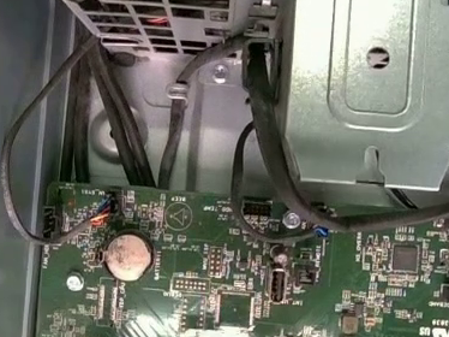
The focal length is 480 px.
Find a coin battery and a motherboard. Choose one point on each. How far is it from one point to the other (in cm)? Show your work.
Coin battery: pixel (126, 252), depth ~ 20.7 cm
Motherboard: pixel (190, 285), depth ~ 21.2 cm
Difference across the image ~ 3.2 cm
Depth difference = 21.2 - 20.7 = 0.5 cm
Straight-line distance = sqrt(difference across the image**2 + depth difference**2) = sqrt(3.2**2 + 0.5**2) = 3.2 cm
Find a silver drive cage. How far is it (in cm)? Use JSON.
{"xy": [371, 22], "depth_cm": 13.2}
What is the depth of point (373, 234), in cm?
21.2
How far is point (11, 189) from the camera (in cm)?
17.6
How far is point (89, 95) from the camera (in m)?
0.230
